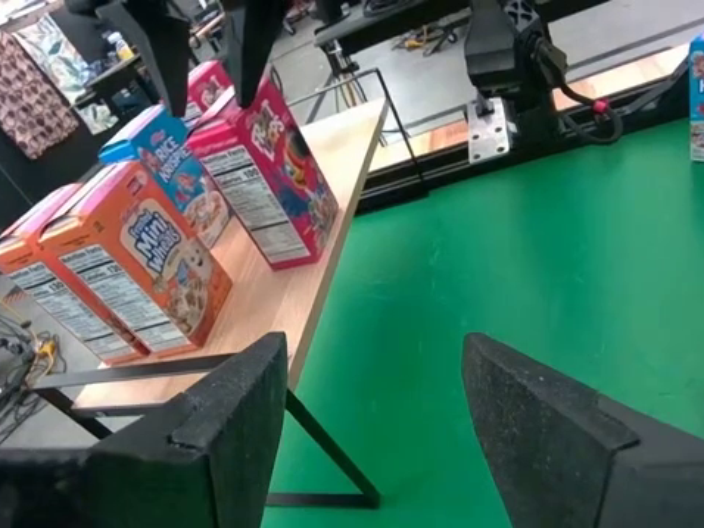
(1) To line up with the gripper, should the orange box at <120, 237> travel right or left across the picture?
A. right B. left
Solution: A
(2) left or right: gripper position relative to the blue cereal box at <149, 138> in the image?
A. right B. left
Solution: A
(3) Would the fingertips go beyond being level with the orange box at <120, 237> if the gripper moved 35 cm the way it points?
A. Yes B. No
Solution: A
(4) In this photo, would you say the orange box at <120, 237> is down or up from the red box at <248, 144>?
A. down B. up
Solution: A
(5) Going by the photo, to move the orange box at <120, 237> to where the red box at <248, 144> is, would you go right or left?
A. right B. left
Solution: A
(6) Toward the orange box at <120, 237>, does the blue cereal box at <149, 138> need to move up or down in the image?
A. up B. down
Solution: B
